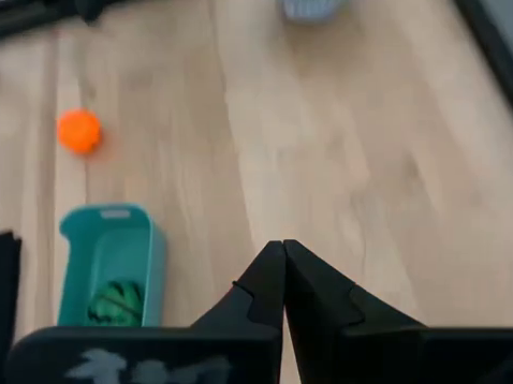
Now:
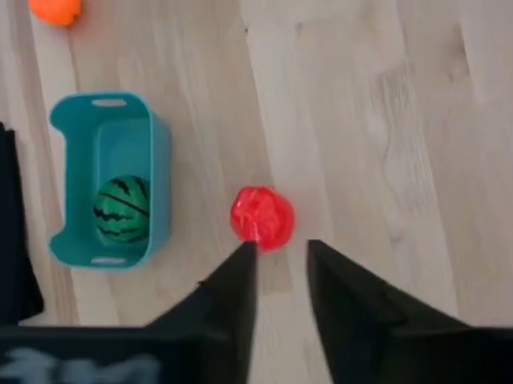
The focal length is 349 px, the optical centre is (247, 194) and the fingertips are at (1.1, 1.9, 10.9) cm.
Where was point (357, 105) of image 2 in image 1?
[334, 219]
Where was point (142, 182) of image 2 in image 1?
[137, 286]
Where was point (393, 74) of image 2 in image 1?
[362, 193]
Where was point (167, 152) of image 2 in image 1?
[164, 257]
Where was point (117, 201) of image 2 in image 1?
[112, 303]
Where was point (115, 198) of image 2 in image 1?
[110, 300]
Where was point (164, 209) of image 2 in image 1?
[156, 312]
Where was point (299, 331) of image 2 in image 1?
out of view
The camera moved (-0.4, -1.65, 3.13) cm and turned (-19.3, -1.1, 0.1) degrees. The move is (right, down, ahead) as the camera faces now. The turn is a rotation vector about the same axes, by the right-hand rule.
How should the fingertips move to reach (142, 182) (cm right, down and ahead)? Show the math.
In image 1: (137, 286)
Lens distortion: small
With the camera's turn undone = (137, 286) rotated by (19.3, 1.1, -0.1) degrees = (148, 166)
Parallax in y = 166 − 182 = -16 px
Pixels from centre = 166 − 194 = -28 px
Depth = (focal length × move down − pixels from centre × move ahead) / parallax = (349 × (-1.65) − (-28) × 3.13) / (-16) = (-575.85 − (-87.64)) / (-16) = -488.21 / (-16) = 30.5 cm
Right of the camera = (x − centre x) × depth / focal length = (142 − 247) × 30.5 / 349 = -9.2 cm
Down from the camera = (y − centre y) × depth / focal length = (182 − 194) × 30.5 / 349 = -1.0 cm
Offset = (right, down, depth) − fingertips = (-9.2, -1.0, 30.5) − (1.1, 1.9, 10.9) = (-10.3, -2.9, 19.6) cm
Between the fingers? no
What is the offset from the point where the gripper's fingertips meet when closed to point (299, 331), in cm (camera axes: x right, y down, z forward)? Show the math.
In image 1: out of view, so can't triangulate
Depth by eye ≈ 32.7 cm
Right of the camera ≈ 4.9 cm
Down from the camera ≈ 13.0 cm
Offset = (right, down, depth) − fingertips = (4.9, 13.0, 32.7) − (1.1, 1.9, 10.9) = (3.8, 11.1, 21.8) cm
Between the fingers? no
